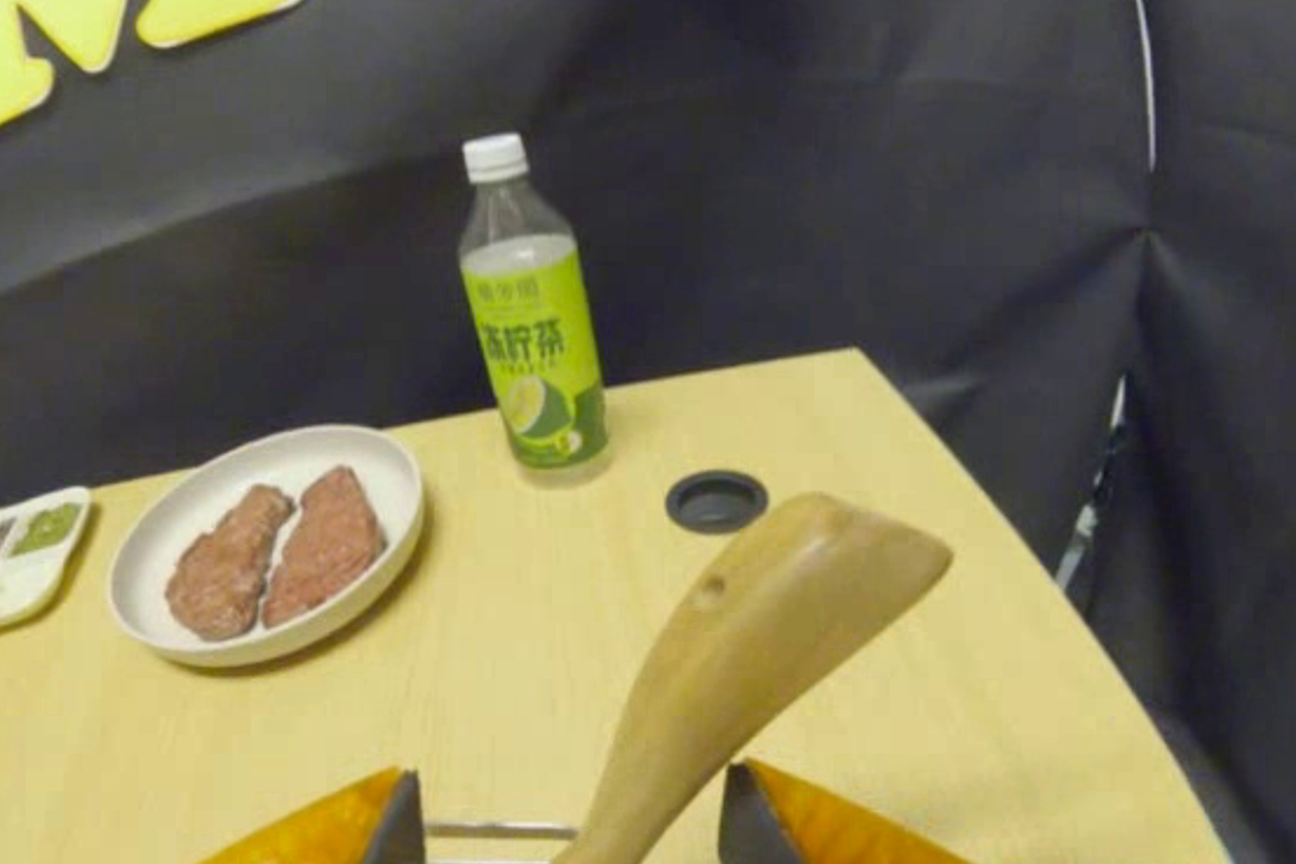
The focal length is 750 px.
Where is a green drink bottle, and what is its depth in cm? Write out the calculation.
Pixel: (529, 320)
Opposite edges: (472, 314), (586, 288)
Span in the image = √((586 − 472)² + (314 − 288)²) = 117 px
Real span ≈ 6.0 cm
Depth = focal length × real span ÷ span in the image = 750 × 6.0 ÷ 117 = 38.5 cm
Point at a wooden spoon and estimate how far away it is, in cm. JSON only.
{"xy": [693, 684], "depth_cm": 11.2}
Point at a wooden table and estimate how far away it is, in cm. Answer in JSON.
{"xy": [552, 613], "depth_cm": 34.6}
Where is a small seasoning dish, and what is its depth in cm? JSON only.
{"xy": [1, 559], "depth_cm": 46.1}
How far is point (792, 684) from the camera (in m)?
0.108
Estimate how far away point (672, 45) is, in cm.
48.4
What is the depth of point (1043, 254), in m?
0.577
